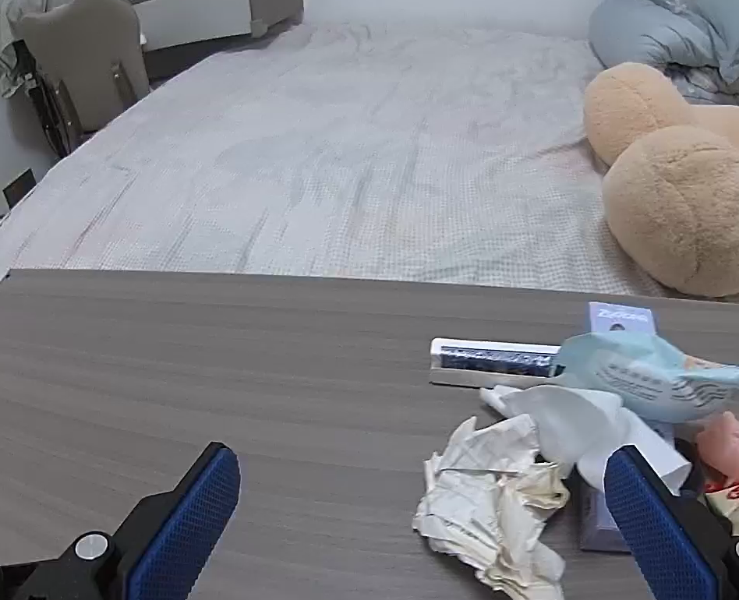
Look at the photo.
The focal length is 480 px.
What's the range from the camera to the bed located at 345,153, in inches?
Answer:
About 28.6 in
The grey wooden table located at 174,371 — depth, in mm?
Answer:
About 306 mm
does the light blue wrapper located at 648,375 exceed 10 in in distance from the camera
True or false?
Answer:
False
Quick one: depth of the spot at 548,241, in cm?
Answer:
About 53.5 cm
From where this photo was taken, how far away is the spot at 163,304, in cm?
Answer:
About 35.7 cm
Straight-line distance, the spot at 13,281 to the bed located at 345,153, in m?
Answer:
About 0.512 m
